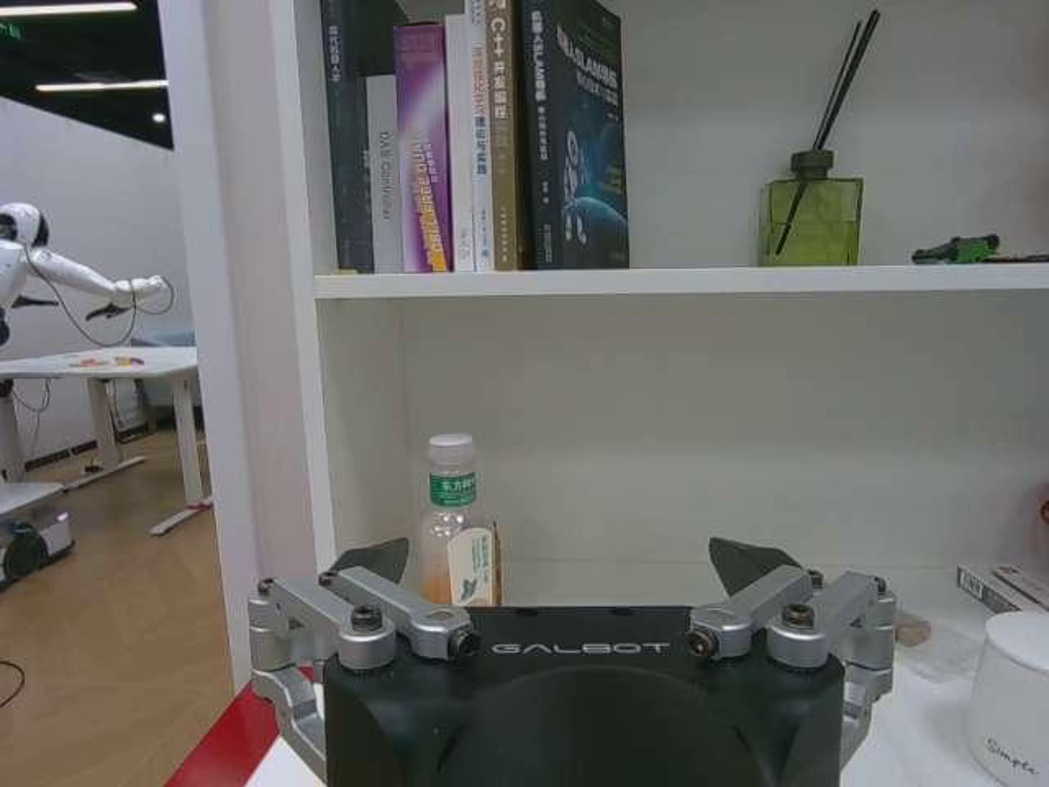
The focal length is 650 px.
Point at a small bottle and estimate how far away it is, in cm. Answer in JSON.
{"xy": [821, 236], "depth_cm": 65.3}
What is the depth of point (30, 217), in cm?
248.9
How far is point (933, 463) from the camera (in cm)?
72.4
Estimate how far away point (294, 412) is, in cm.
69.8
